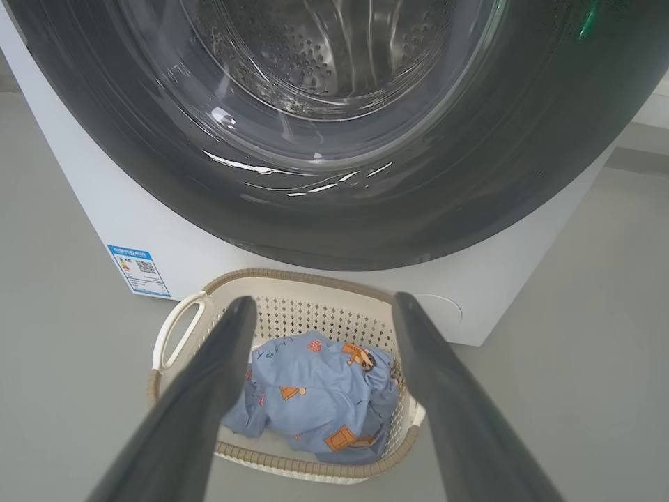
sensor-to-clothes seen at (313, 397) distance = 371 mm.
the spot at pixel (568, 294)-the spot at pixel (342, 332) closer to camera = The spot at pixel (342, 332).
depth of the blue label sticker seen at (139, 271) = 512 mm.
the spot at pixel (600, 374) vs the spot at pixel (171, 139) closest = The spot at pixel (171, 139).
